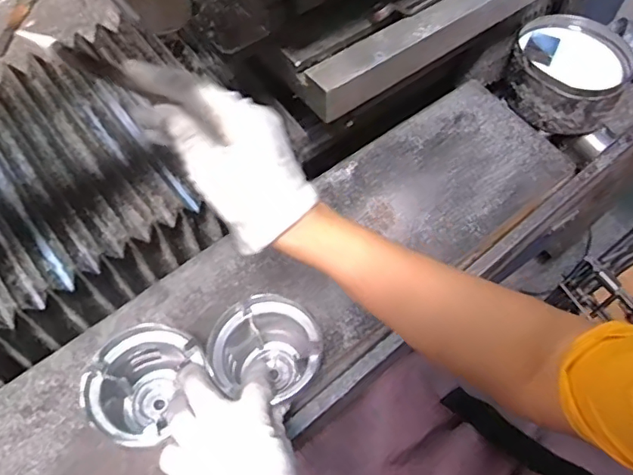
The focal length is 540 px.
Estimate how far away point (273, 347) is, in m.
0.448
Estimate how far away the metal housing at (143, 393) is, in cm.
45.6
